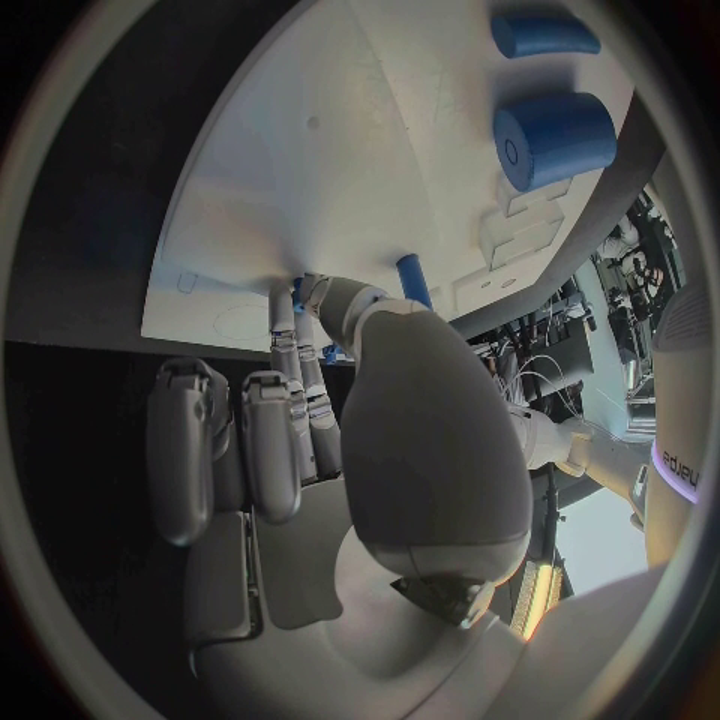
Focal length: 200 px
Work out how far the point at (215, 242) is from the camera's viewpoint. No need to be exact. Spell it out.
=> Nine centimetres
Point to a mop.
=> Not in view
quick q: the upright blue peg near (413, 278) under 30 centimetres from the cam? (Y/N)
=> Y
